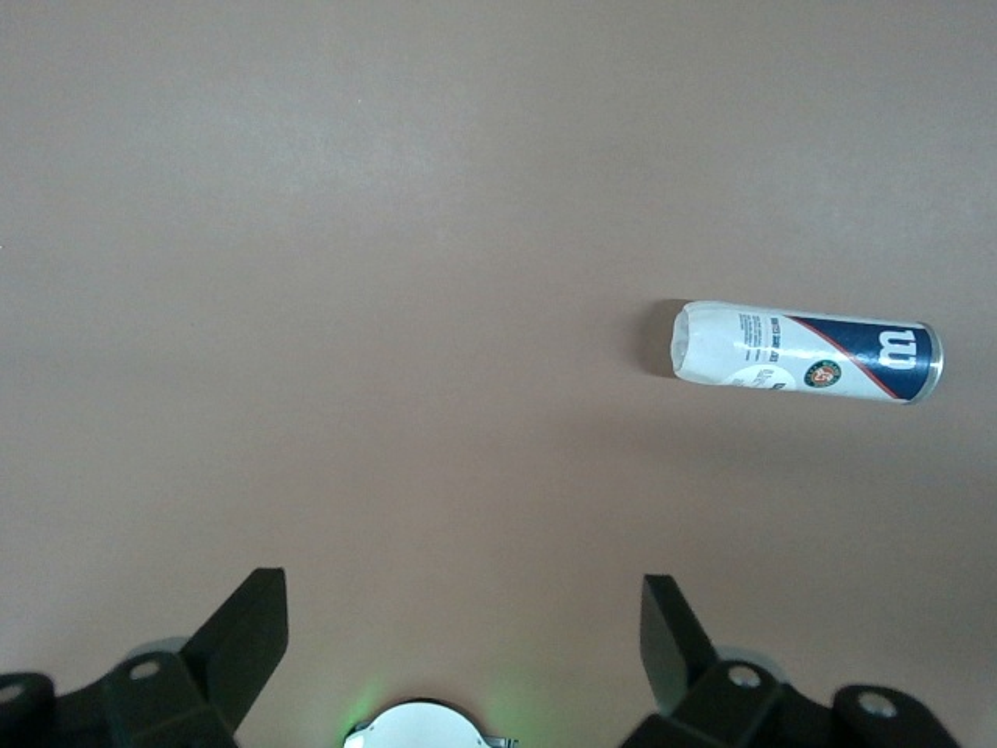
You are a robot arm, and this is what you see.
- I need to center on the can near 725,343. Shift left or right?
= right
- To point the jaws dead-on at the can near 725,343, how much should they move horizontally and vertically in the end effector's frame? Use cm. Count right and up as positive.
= 19.8, 6.3
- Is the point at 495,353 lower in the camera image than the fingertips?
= no
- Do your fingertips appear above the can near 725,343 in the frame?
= no
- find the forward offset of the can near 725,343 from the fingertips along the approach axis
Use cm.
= 35.5
